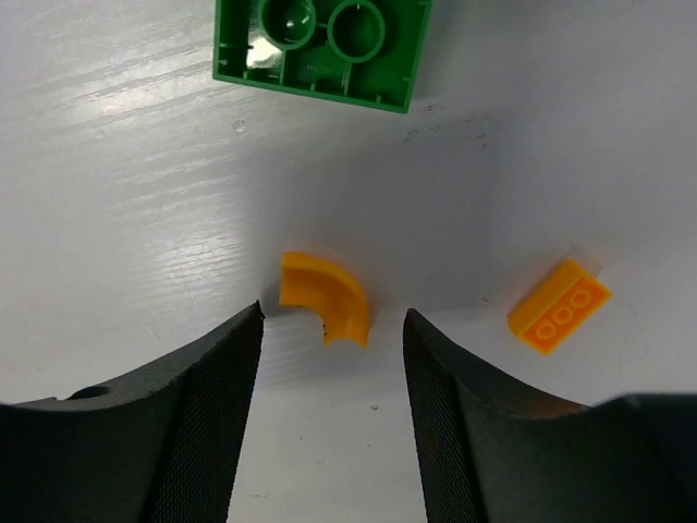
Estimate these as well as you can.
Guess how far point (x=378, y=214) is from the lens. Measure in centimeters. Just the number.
13.9
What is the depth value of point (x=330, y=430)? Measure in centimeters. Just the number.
18.3
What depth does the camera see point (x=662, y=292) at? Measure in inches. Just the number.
6.0
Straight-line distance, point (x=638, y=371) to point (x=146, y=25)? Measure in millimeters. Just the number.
210
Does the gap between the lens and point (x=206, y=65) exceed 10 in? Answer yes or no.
no
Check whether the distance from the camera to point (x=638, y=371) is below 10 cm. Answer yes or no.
no
